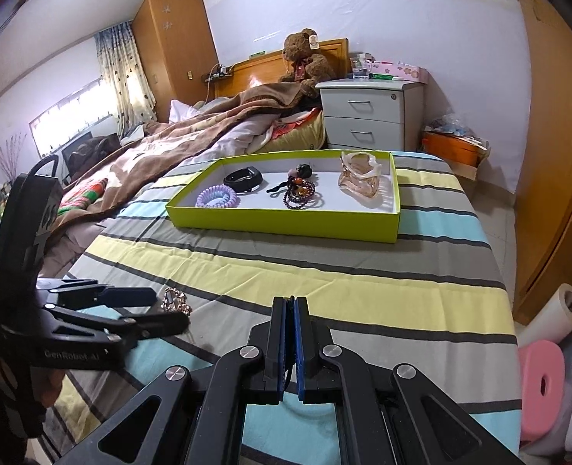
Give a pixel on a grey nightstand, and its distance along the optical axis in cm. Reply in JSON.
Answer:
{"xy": [370, 113], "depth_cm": 85.9}

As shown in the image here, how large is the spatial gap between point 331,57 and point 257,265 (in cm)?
142.9

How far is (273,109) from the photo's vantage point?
0.986m

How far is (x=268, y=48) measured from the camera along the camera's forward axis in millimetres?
1468

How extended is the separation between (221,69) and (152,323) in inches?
89.94

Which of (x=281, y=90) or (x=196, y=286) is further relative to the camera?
(x=281, y=90)

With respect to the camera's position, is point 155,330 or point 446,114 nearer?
point 155,330

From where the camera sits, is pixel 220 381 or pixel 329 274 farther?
pixel 329 274

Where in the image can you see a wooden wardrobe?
(552, 140)

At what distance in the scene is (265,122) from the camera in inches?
37.61

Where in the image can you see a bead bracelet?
(300, 194)

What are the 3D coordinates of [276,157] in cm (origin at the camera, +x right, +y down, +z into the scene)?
(-1.5, -11.6, 35.4)

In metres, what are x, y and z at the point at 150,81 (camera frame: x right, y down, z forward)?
(-1.496, -1.706, 1.943)

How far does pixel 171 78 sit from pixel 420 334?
2445 millimetres

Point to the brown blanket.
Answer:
[181,140]

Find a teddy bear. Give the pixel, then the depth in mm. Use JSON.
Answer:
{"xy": [306, 55], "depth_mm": 1015}

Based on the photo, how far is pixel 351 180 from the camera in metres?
0.263

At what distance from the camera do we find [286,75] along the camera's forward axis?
1.139m

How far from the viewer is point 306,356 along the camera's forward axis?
7.2cm

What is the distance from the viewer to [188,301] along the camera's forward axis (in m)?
0.199

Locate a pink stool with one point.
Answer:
(542, 384)

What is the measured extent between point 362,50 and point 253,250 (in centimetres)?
144.5

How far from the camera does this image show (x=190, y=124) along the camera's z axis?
4.360 ft
